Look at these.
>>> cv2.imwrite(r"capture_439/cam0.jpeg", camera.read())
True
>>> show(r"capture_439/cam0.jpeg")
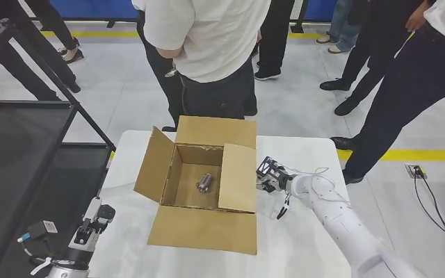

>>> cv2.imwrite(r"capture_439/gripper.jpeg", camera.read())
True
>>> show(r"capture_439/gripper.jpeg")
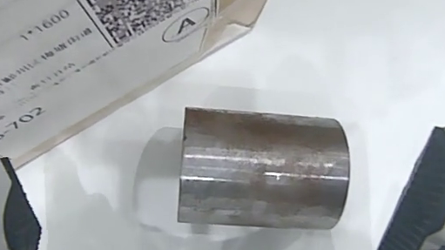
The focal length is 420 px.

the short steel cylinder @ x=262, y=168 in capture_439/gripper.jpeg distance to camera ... 0.125 m
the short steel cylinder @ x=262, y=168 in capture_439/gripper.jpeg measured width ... 0.036 m
